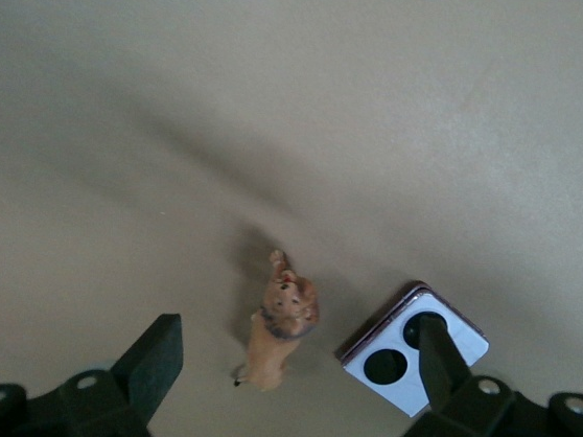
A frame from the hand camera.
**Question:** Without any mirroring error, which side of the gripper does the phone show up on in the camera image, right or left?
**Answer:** Right

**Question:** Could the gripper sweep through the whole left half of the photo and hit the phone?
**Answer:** No

